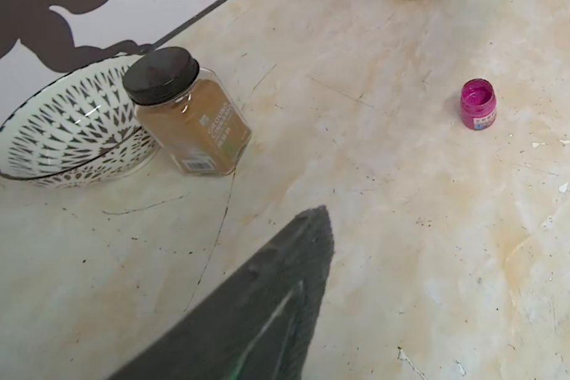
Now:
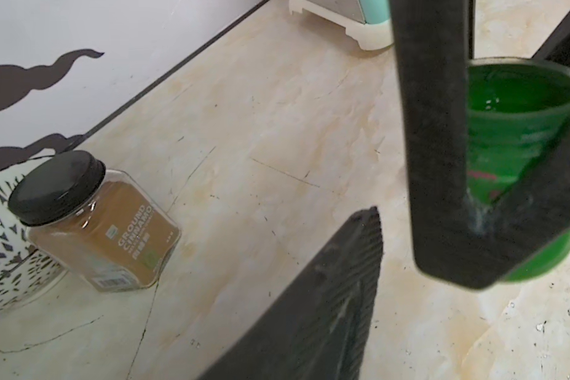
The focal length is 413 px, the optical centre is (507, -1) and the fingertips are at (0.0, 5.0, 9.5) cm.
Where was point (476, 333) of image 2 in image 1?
[518, 239]
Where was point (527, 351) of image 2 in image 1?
[563, 257]
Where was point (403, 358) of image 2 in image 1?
[454, 252]
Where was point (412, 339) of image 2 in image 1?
[462, 238]
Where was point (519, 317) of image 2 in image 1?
[556, 230]
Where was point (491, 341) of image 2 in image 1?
[531, 246]
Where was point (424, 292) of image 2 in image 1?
[472, 201]
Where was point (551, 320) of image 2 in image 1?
out of view
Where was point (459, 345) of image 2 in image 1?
[503, 247]
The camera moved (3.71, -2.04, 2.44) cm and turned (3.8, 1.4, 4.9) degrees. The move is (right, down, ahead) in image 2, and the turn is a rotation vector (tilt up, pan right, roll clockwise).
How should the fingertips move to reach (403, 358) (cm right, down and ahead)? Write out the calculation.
Same point in image 1: (454, 252)
Lens distortion: small
Without the rotation = (454, 252) rotated by (-3.8, -1.4, -4.9) degrees = (465, 296)
Shift in x = 465 - 403 = 62 px
Pixels from centre = 465 - 507 = -42 px
Depth = (focal length × move right - pixels from centre × move ahead) / shift = (413 × 3.71 - (-42) × 2.44) / 62 = (1532.23 - (-102.48)) / 62 = 1634.71 / 62 = 26.4 cm
Right of the camera ≈ -6.6 cm
Down from the camera ≈ 21.6 cm
From the fingertips = (right, down, depth) - fingertips = (-6.6, 21.6, 26.4) - (0.0, 5.0, 9.5) = (-6.6, 16.6, 16.9) cm
Between the fingers? no
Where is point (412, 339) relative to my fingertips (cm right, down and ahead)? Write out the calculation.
Same point in image 1: (462, 238)
Lens distortion: small
Without the rotation = (462, 238) rotated by (-3.8, -1.4, -4.9) degrees = (472, 280)
Shift in x = 472 - 412 = 60 px
Pixels from centre = 472 - 507 = -35 px
Depth = (focal length × move right - pixels from centre × move ahead) / shift = (413 × 3.71 - (-35) × 2.44) / 60 = (1532.23 - (-85.4)) / 60 = 1617.63 / 60 = 27.0 cm
Right of the camera ≈ -6.2 cm
Down from the camera ≈ 20.9 cm
From the fingertips = (right, down, depth) - fingertips = (-6.2, 20.9, 27.0) - (0.0, 5.0, 9.5) = (-6.2, 15.9, 17.5) cm
Between the fingers? no
